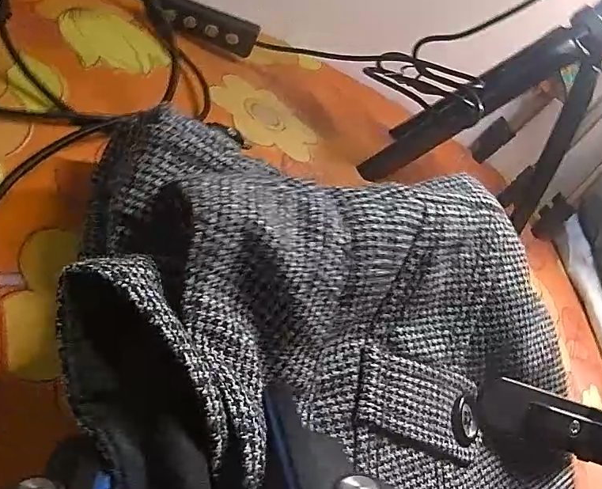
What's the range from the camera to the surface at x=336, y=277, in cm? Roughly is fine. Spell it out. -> Fourteen centimetres
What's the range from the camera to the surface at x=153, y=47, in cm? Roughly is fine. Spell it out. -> Twenty-five centimetres
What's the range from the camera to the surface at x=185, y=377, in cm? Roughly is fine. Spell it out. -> Nine centimetres
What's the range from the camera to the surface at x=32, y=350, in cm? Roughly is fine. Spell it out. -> Twelve centimetres
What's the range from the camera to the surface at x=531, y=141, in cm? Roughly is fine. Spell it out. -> Fifty centimetres
